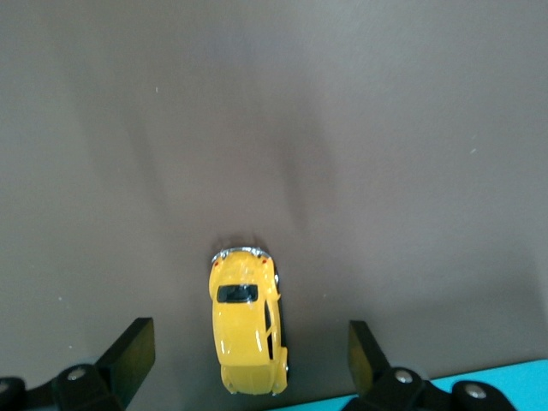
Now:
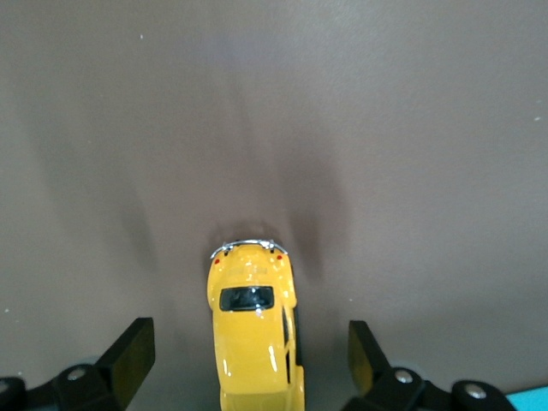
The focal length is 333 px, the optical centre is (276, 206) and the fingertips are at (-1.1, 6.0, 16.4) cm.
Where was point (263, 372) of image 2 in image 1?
[251, 350]
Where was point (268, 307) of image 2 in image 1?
[253, 301]
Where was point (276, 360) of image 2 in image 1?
[261, 341]
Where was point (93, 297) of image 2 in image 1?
[123, 289]
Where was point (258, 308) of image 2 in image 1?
[244, 301]
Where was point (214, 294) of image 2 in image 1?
[213, 289]
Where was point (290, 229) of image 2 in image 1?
[275, 239]
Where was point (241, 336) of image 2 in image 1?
[233, 323]
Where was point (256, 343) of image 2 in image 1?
[245, 328]
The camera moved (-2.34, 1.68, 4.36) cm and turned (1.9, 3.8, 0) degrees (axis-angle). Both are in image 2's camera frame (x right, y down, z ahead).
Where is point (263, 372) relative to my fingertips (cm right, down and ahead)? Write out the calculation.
Same point in image 1: (251, 350)
Lens distortion: small
With the camera's turn undone = (251, 350) rotated by (-1.9, -3.8, 0) degrees = (228, 364)
Shift in x = 228 - 263 = -35 px
Pixels from centre = 228 - 276 = -48 px
Depth = (focal length * move right - pixels from centre * move ahead) / shift = (333 * (-2.34) - (-48) * 4.36) / (-35) = (-779.22 - (-209.28)) / (-35) = -569.94 / (-35) = 16.3 cm
Right of the camera = (x - centre x) * depth / focal length = (263 - 276) * 16.3 / 333 = -0.6 cm
Down from the camera = (y - centre y) * depth / focal length = (372 - 206) * 16.3 / 333 = 8.1 cm
From the fingertips = (right, down, depth) - fingertips = (-0.6, 8.1, 16.3) - (-1.1, 6.0, 16.4) = (0.5, 2.1, -0.1) cm
Is that point where the fingertips would close? no
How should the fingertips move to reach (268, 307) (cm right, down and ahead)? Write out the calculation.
Same point in image 1: (253, 301)
Lens distortion: small
With the camera's turn undone = (253, 301) rotated by (-1.9, -3.8, 0) degrees = (230, 314)
Shift in x = 230 - 268 = -38 px
Pixels from centre = 230 - 276 = -46 px
Depth = (focal length * move right - pixels from centre * move ahead) / shift = (333 * (-2.34) - (-46) * 4.36) / (-38) = (-779.22 - (-200.56)) / (-38) = -578.66 / (-38) = 15.2 cm
Right of the camera = (x - centre x) * depth / focal length = (268 - 276) * 15.2 / 333 = -0.4 cm
Down from the camera = (y - centre y) * depth / focal length = (307 - 206) * 15.2 / 333 = 4.6 cm
From the fingertips = (right, down, depth) - fingertips = (-0.4, 4.6, 15.2) - (-1.1, 6.0, 16.4) = (0.7, -1.4, -1.2) cm
Is that point where the fingertips would close? maybe
